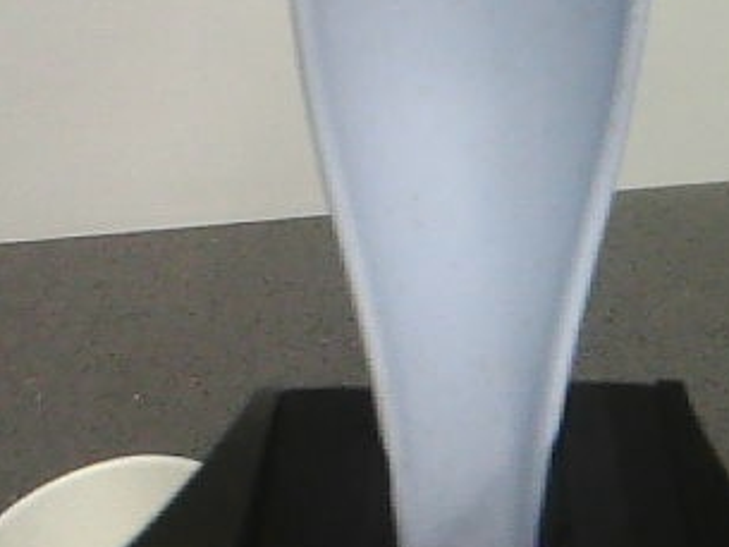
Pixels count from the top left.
**Question:** Tell me which of pixel [646, 256] and pixel [405, 407] is more distant from the lens.
**Answer:** pixel [646, 256]

**Question:** Tell me which of pixel [610, 261] and pixel [603, 481] is more distant from the lens.
**Answer:** pixel [610, 261]

**Question:** What distance separates pixel [328, 44] from the camera? Roughly is fine.
**Answer:** about 4 inches

**Question:** Checking: how far is pixel [493, 369] from my camera right now? Roughly is fine.
**Answer:** about 4 inches

**Question:** Please tell me the depth of pixel [450, 80] as seen from the camera. Roughly is fine.
**Answer:** about 4 inches

